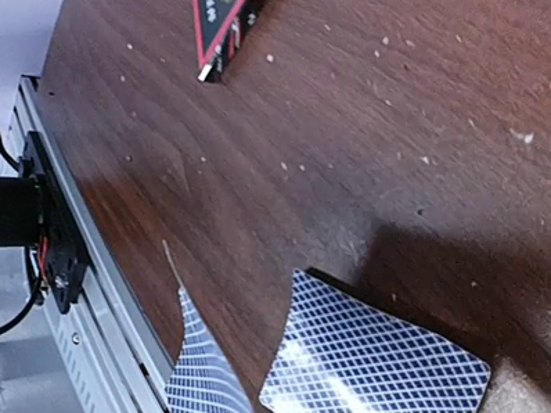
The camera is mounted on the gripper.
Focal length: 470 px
distance from camera to the point at (148, 172) - 10.6 in
sensor-to-tabletop near (472, 108) distance - 5.2 in
d_depth(the point at (137, 345), the face-down card near (375, 406)) - 4.8 in
the tabletop near (472, 108) to the face-down card near (375, 406) dist - 4.1 in
the point at (137, 345) ↔ the point at (438, 2) distance - 9.8 in
distant one of the point at (146, 155), the point at (517, 47) - The point at (146, 155)
camera depth of the point at (393, 311) - 6.0 in
sensor-to-point at (438, 2) distance - 5.5 in
